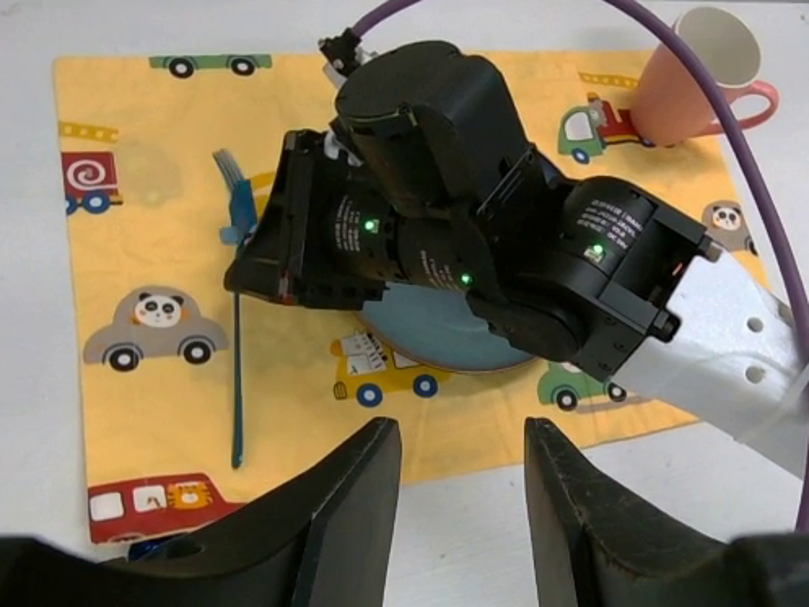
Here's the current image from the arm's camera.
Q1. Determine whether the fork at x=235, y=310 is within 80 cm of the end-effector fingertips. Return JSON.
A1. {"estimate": true}

